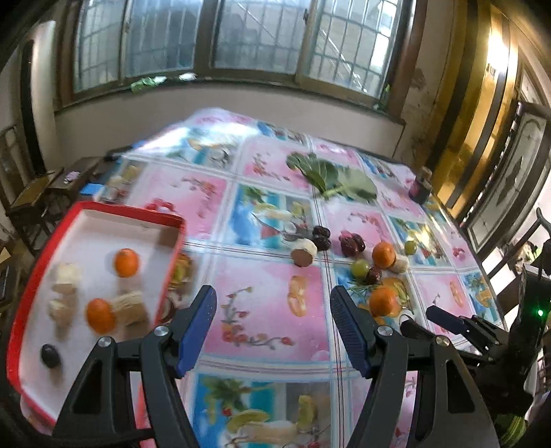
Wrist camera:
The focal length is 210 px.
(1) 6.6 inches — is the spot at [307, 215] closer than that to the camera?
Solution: no
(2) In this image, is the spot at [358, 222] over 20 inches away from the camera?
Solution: no
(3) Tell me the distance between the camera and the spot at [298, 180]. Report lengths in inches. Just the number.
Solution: 15.7
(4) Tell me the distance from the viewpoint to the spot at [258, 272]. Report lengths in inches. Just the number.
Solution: 9.9
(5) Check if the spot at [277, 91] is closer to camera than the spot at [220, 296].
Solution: no
